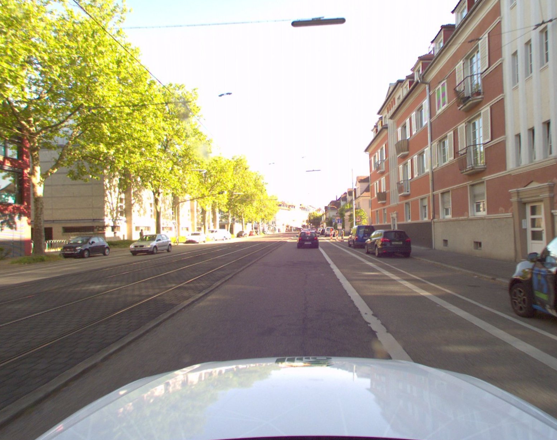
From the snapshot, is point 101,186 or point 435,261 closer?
point 435,261

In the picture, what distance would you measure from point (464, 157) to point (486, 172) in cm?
233

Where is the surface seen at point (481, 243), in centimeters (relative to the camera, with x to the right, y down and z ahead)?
(969, 112, 1592)

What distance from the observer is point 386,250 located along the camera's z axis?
1732cm

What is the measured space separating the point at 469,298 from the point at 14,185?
98.2 feet

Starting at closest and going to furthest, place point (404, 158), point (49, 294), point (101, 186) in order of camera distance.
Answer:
point (49, 294), point (404, 158), point (101, 186)

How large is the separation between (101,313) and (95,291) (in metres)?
2.72

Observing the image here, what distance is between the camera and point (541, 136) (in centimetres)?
1131

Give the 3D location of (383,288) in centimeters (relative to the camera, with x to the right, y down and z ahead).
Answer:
(266, 171, 856)

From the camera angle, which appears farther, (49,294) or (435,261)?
(435,261)

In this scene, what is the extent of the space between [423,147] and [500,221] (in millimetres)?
10466

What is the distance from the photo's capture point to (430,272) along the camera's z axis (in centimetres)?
1170

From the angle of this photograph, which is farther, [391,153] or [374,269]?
[391,153]

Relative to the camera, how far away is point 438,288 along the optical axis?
336 inches

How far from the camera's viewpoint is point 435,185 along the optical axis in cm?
2104

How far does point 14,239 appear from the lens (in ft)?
83.7

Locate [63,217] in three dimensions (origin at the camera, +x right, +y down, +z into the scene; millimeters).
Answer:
(-21772, -252, 36733)

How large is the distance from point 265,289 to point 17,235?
2499 centimetres

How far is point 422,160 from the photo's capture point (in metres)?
23.9

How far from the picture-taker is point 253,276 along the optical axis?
11280mm

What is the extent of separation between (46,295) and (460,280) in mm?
10843

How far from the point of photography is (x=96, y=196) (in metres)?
36.5

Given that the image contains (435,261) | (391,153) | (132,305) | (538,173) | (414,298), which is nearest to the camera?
(132,305)
